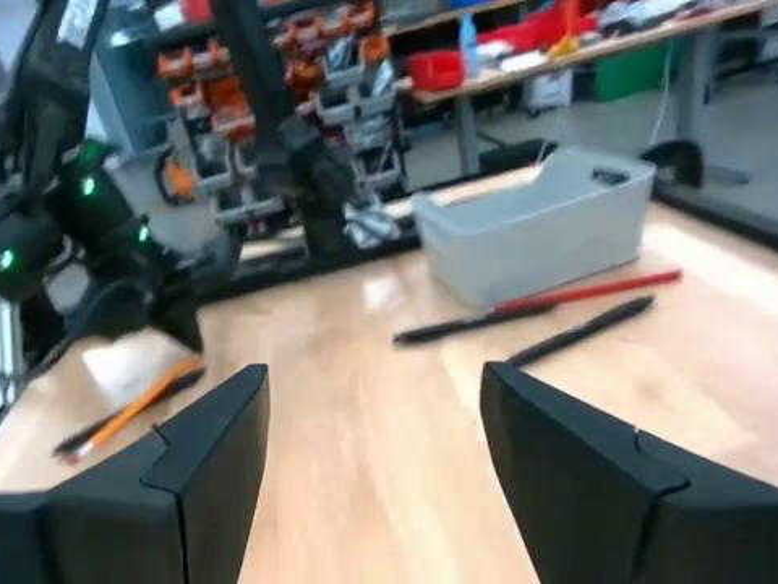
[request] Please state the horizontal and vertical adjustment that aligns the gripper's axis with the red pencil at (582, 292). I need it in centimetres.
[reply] 21.4 right and 10.2 down
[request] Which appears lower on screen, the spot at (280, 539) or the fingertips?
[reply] the spot at (280, 539)
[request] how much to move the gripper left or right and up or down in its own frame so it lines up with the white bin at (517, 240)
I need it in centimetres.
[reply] 15.4 right and 5.8 down
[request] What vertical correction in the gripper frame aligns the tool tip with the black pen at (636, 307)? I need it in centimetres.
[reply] 10.0 down
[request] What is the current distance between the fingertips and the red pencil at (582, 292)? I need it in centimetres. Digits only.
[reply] 40.7
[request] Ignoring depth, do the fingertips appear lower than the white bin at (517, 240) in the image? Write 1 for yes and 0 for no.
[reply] 1
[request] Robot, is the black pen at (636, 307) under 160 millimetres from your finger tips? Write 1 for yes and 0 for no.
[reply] 0
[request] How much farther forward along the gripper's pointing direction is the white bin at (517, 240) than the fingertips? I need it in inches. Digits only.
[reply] 13.3
